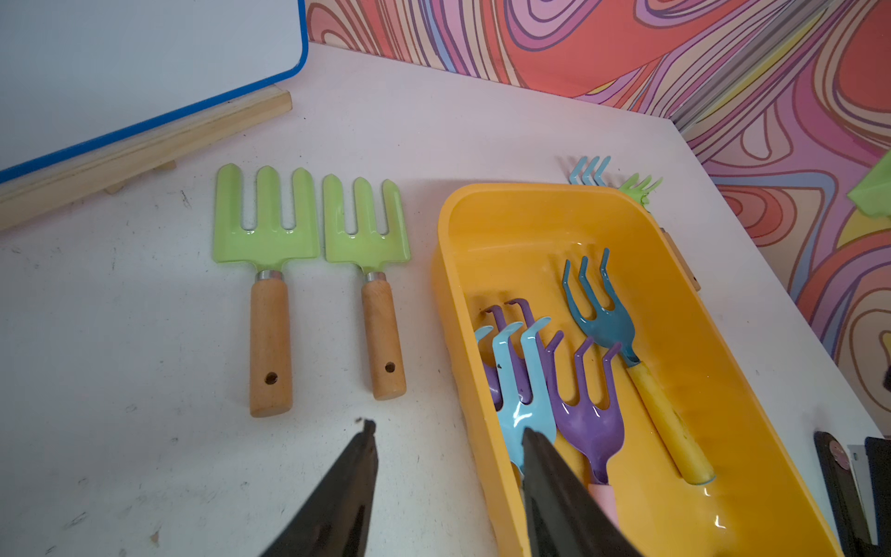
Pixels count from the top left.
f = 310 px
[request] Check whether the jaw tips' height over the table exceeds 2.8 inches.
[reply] yep
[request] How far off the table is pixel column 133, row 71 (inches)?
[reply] 2.8 inches
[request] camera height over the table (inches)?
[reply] 9.2 inches
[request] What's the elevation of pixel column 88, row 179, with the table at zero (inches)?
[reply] 1.4 inches
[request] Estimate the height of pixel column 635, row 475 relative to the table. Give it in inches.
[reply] 0.0 inches
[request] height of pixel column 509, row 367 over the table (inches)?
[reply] 1.1 inches
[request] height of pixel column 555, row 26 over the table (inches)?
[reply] 2.8 inches
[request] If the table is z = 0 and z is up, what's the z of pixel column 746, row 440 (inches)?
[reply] 2.0 inches
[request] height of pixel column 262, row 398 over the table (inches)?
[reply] 1.0 inches
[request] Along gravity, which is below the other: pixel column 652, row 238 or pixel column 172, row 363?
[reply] pixel column 172, row 363
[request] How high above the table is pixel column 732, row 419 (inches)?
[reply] 1.9 inches
